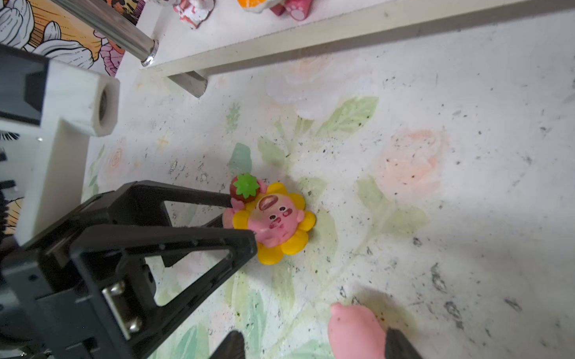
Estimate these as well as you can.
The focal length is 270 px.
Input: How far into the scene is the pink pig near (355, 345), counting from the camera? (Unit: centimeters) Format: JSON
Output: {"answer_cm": 12.9}
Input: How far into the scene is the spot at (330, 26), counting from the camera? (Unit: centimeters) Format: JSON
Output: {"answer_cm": 15.8}
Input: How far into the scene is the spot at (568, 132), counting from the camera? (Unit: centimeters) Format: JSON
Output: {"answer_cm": 12.0}
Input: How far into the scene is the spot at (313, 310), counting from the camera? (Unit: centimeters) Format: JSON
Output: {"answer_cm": 17.5}
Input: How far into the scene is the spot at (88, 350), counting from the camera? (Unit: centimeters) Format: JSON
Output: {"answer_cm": 13.2}
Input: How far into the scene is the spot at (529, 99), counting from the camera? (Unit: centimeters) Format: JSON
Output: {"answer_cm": 13.5}
